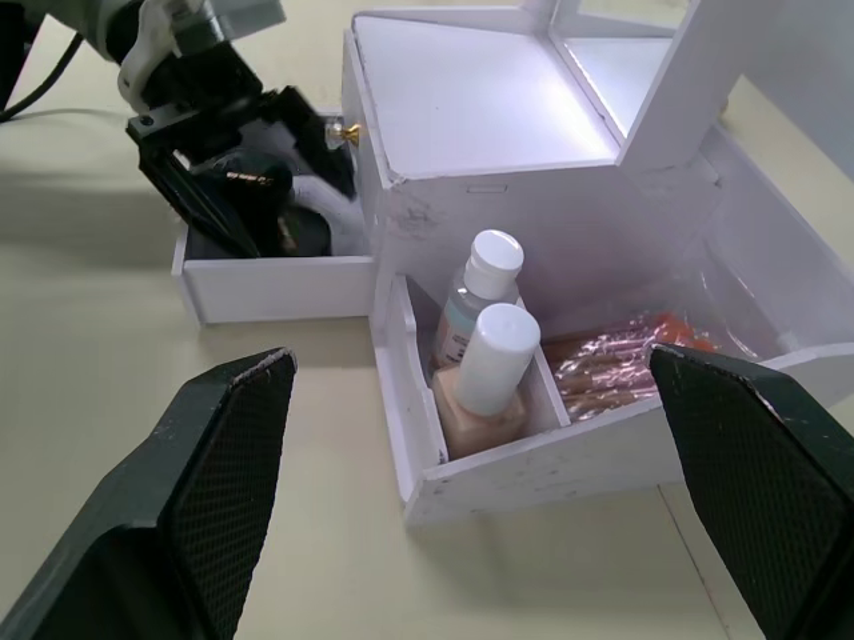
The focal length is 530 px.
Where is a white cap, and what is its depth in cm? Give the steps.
Position in the image: (505, 339)
Edges: (467, 349), (525, 371)
Size in pixels = √((525 − 467)² + (371 − 349)²) = 62 px
Actual size ≈ 2.3 cm
Depth = focal length × actual size ÷ size in pixels = 530 × 2.3 ÷ 62 = 19.7 cm
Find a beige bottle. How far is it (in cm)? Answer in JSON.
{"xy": [478, 400], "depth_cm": 20.7}
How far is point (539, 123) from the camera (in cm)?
26.7
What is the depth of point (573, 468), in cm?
22.2
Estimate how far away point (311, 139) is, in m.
0.294
